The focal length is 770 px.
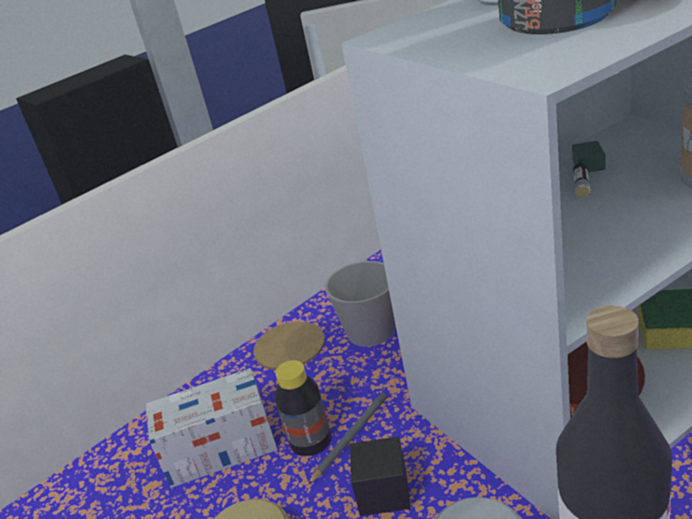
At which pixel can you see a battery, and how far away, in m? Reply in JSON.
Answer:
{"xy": [581, 180], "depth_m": 0.765}

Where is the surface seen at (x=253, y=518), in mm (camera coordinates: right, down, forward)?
(-88, 247, 732)

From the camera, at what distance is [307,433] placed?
81.6 cm

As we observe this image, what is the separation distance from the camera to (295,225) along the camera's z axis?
1.370 metres

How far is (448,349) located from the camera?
0.731 metres

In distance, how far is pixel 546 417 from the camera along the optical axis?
0.640m

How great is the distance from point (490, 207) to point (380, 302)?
1.222 ft

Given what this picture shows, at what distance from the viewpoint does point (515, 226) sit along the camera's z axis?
55.8cm

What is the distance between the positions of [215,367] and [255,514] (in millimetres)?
293

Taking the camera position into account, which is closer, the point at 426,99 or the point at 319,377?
the point at 426,99

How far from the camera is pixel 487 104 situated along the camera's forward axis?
524 millimetres

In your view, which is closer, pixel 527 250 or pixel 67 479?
pixel 527 250

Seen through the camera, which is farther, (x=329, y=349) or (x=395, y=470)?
(x=329, y=349)

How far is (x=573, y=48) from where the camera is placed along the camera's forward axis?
0.535m

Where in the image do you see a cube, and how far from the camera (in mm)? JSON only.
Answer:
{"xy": [379, 476], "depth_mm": 727}

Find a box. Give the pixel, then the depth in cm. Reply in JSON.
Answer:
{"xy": [209, 427], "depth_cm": 80.9}

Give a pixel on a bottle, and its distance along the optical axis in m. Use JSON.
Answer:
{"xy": [612, 433], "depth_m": 0.492}

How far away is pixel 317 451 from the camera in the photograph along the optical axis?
2.732 feet

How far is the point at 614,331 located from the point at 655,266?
0.713 ft

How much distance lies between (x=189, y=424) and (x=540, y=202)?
459 millimetres

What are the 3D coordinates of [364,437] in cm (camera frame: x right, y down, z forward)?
(2.0, 19.5, 84.2)
